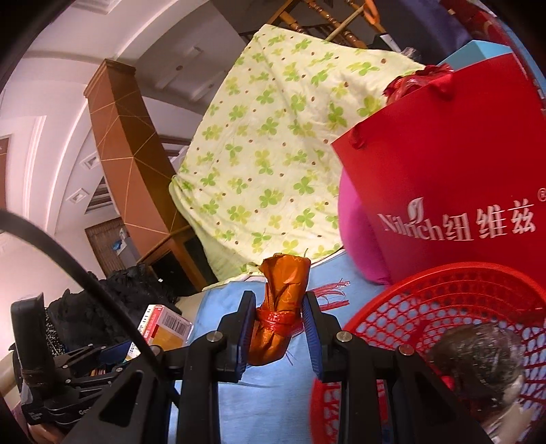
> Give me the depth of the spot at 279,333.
108 millimetres
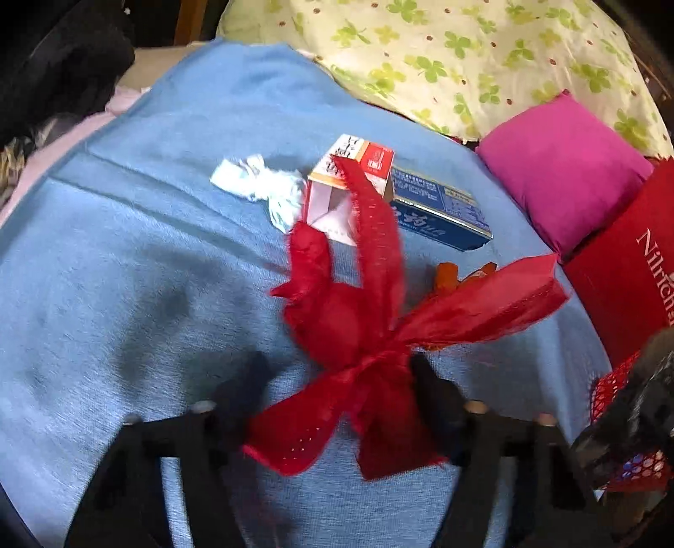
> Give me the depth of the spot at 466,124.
581 millimetres
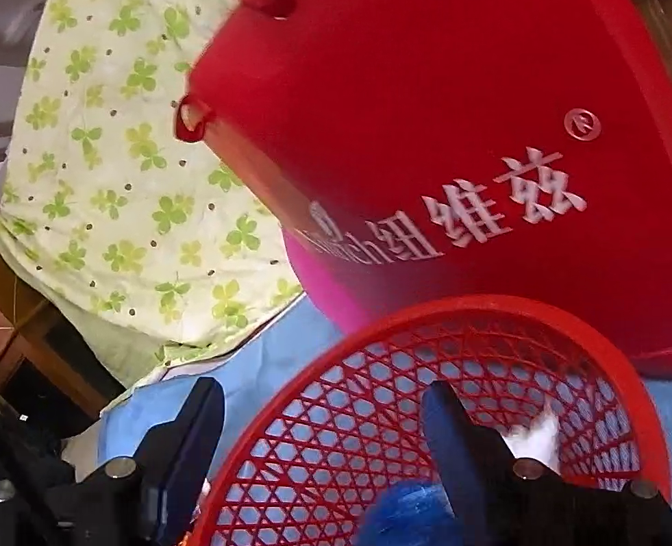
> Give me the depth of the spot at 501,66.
139 millimetres
